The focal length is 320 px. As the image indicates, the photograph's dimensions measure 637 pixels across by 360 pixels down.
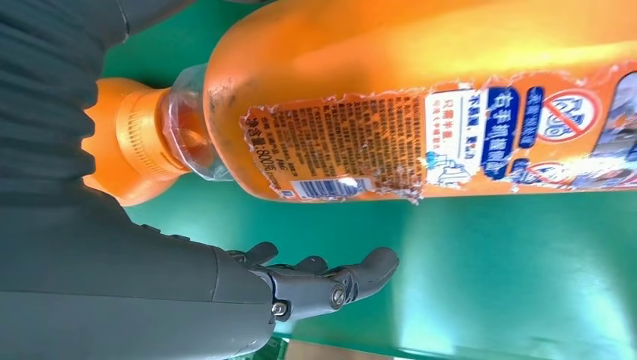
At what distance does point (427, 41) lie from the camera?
0.318ft

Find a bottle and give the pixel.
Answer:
(451, 90)
